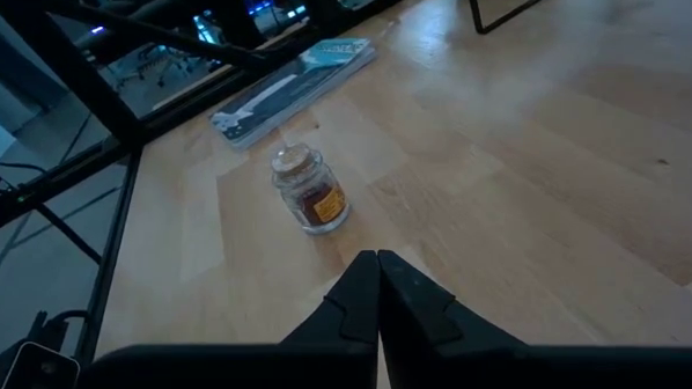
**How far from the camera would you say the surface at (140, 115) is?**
It's roughly 632 mm from the lens.

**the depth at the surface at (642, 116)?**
I'd estimate 243 mm.

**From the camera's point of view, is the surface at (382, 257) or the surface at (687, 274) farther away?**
The surface at (687, 274) lies farther out.

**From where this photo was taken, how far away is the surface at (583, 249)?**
I'd say 195 mm.

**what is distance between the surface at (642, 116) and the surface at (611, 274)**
~126 mm

